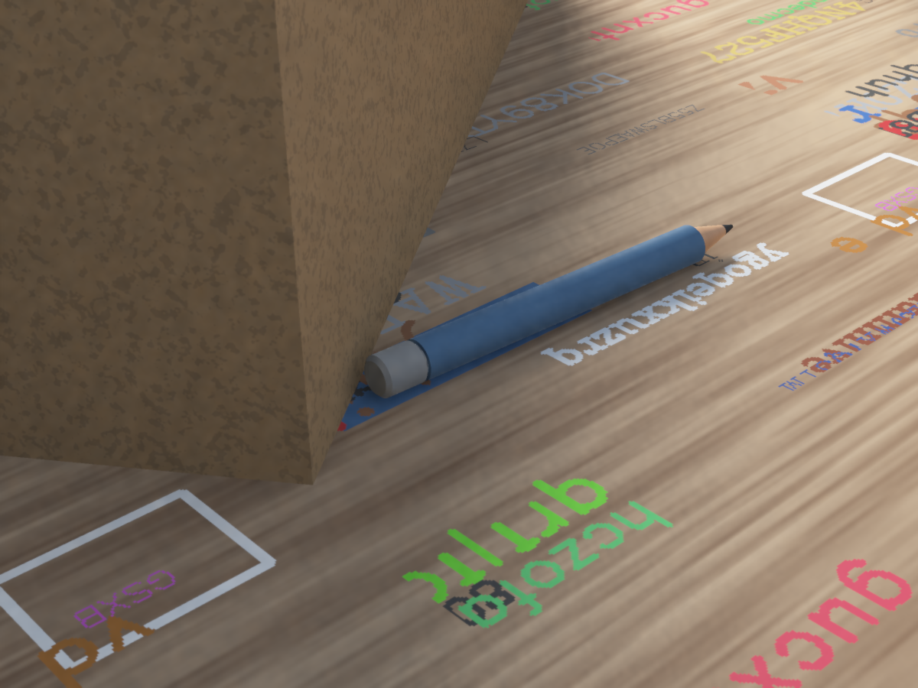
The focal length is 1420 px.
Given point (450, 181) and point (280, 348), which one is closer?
point (280, 348)

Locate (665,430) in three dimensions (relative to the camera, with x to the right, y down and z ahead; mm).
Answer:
(43, 18, 298)

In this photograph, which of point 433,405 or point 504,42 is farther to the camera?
point 504,42

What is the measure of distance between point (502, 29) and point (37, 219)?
0.27 metres

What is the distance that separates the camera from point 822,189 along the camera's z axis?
402 millimetres

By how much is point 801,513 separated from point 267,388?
106 millimetres

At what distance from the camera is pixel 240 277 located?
261 millimetres

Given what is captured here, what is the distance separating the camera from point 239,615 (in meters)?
0.25

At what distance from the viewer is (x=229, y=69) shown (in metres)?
0.24

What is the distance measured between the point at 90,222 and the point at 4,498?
60 mm

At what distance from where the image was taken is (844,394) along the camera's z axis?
1.016 ft

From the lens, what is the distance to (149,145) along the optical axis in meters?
0.25

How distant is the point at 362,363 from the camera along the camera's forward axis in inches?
12.56

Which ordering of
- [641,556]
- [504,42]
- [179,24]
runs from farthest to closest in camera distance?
[504,42] > [641,556] > [179,24]

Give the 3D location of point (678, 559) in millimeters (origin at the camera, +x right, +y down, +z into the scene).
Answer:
(40, 40, 262)

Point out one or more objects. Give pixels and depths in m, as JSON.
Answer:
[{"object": "pen", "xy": [535, 309], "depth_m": 0.327}]

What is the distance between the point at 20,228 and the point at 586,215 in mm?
171

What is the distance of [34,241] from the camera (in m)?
0.27
